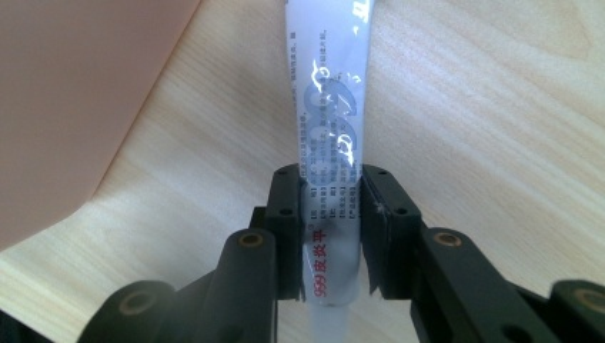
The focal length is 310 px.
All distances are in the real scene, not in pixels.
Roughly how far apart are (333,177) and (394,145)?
40mm

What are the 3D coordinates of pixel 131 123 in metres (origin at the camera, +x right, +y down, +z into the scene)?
(-0.067, -0.019, 0.121)

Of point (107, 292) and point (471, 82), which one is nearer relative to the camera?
point (471, 82)

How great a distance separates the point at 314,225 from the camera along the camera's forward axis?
0.307ft

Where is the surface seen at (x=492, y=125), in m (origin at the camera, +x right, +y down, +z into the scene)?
(0.070, -0.017, 0.113)

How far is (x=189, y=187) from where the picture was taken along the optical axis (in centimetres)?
12.9

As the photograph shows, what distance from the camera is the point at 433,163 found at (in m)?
0.118

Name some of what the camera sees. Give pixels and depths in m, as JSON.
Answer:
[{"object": "white tube", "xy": [328, 92], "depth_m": 0.084}, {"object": "box wall", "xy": [77, 107], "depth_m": 0.084}]

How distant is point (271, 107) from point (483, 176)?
8.5 centimetres

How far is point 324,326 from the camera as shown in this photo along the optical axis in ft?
0.366

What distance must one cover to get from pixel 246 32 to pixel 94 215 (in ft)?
0.336

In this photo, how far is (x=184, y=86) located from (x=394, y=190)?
0.087 m

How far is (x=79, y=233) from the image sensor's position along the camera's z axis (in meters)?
0.139

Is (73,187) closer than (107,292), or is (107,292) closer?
(73,187)

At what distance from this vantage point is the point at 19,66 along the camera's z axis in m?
0.061

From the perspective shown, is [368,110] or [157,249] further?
[157,249]

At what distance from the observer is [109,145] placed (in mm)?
114

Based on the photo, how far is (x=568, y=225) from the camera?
0.392 feet
